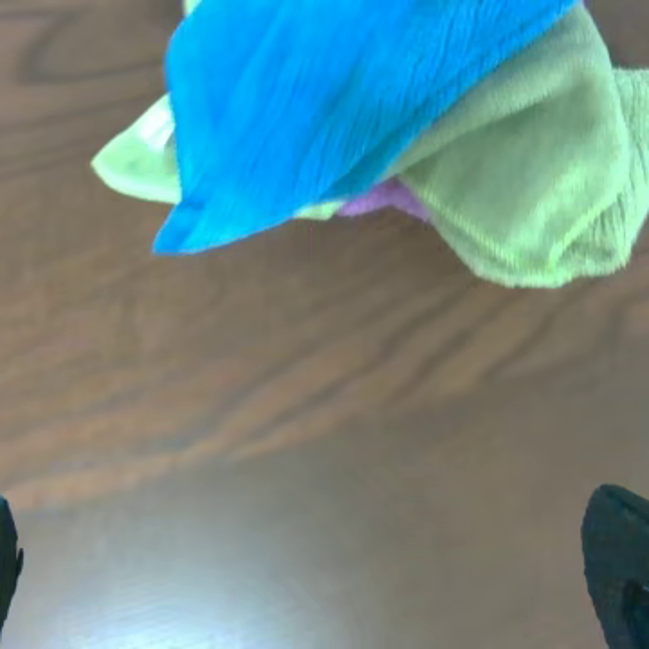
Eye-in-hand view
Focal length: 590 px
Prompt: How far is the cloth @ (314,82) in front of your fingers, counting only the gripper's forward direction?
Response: It's 19.7 cm.

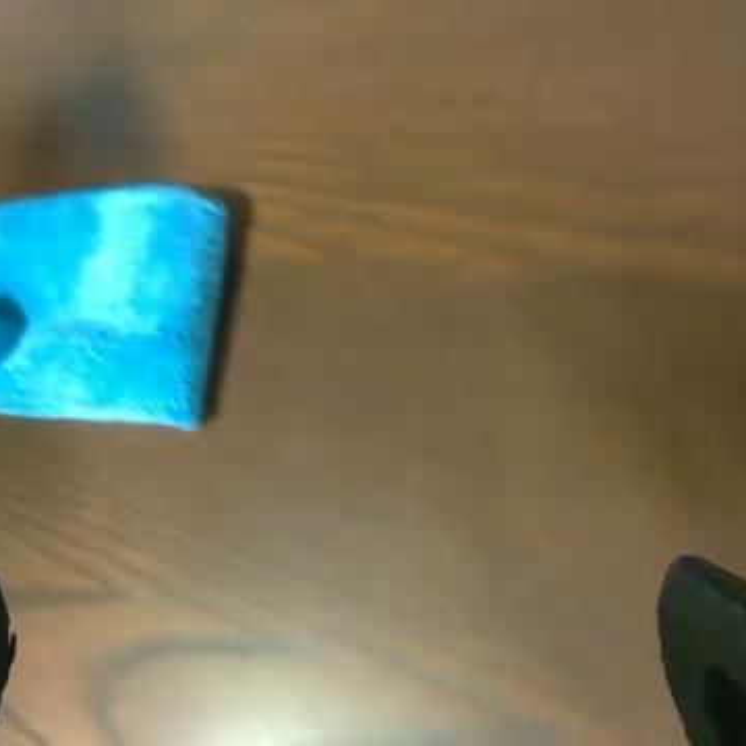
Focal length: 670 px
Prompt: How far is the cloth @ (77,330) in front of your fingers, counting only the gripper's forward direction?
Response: It's 24.1 cm.

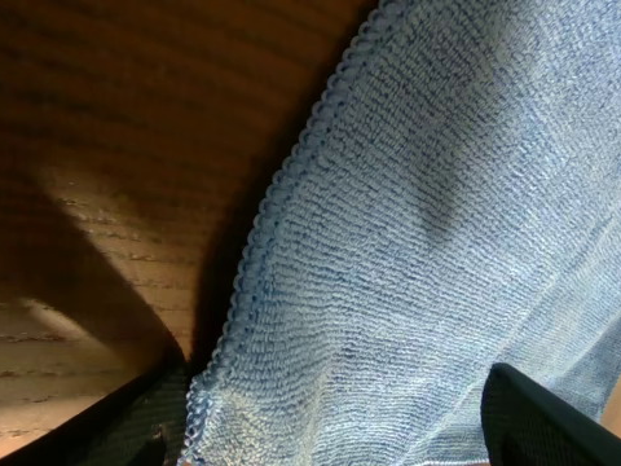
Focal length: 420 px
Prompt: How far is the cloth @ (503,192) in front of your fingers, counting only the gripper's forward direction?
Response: It's 4.5 cm.

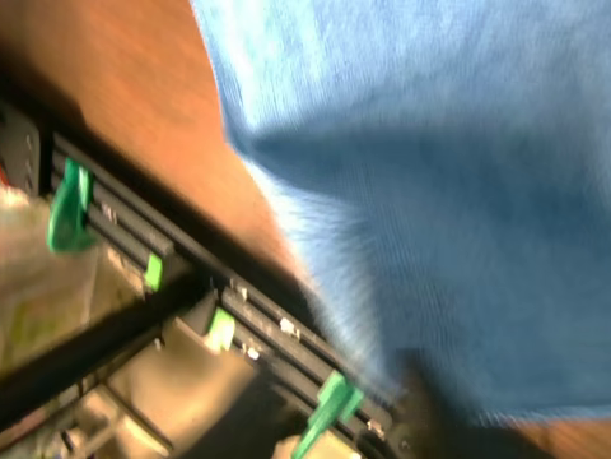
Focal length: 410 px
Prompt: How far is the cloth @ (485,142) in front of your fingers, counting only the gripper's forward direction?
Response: It's 10.4 cm.

